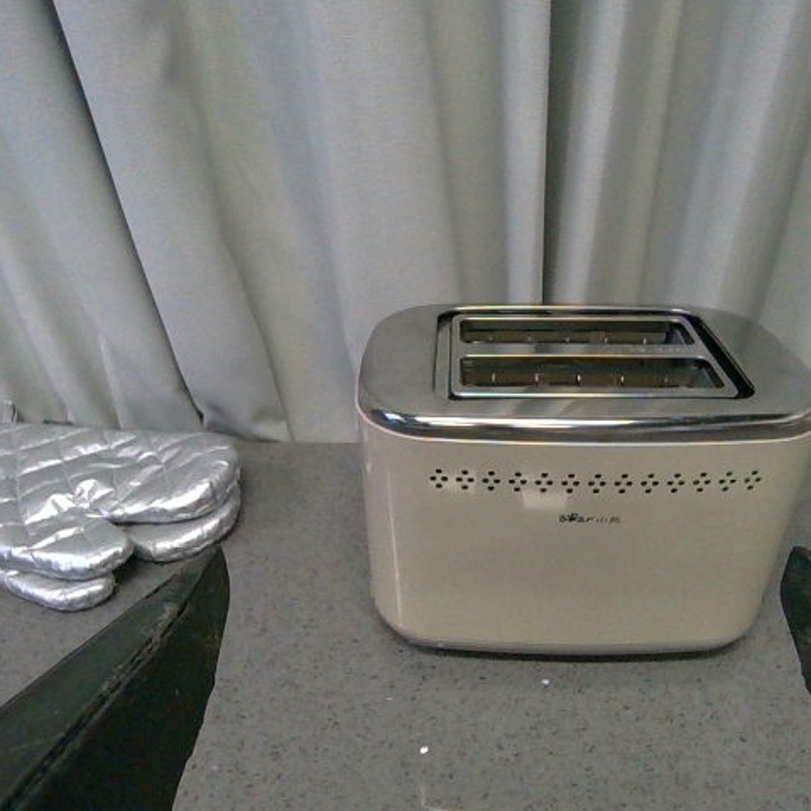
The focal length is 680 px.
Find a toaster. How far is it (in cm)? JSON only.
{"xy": [588, 506], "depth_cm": 34.7}
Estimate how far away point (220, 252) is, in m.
0.540
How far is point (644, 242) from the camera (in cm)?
59.5
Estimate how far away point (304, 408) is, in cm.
64.6
